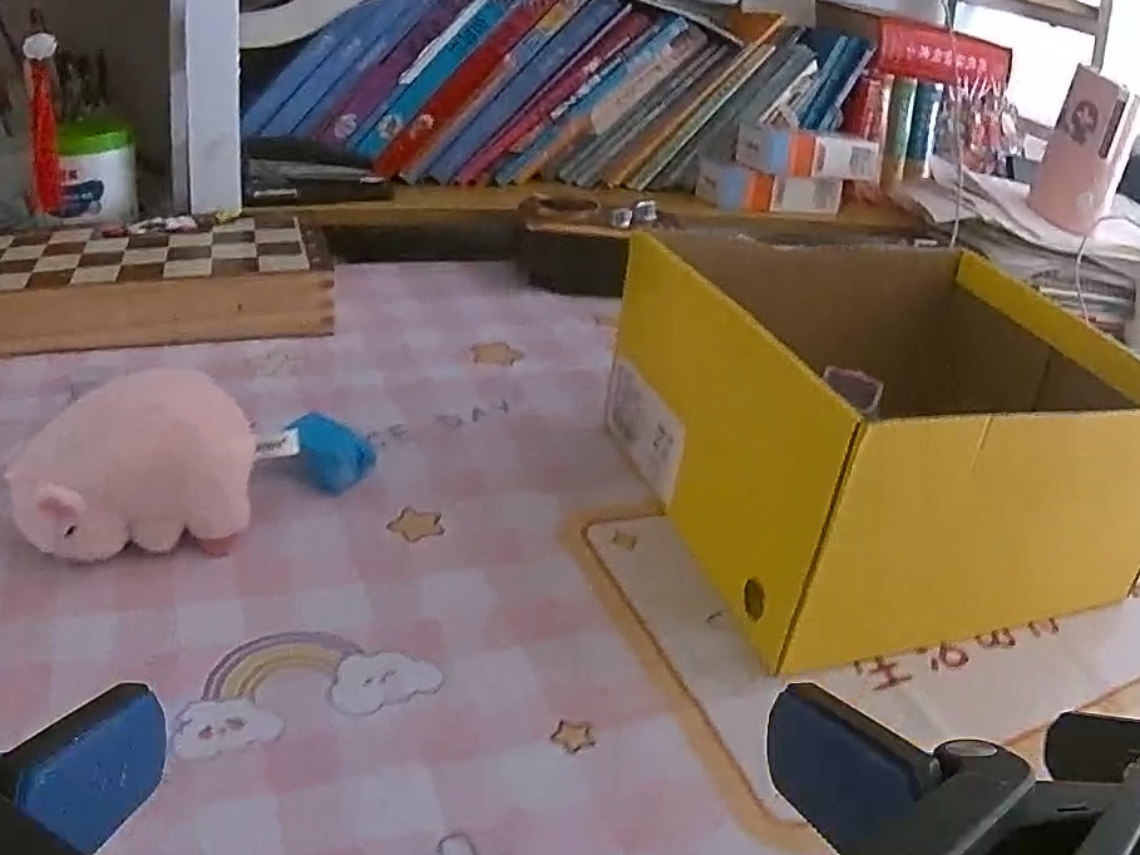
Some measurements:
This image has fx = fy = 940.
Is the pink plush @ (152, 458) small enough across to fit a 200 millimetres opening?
Yep
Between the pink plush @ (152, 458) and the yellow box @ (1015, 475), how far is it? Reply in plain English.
Around 340 millimetres, point to point.
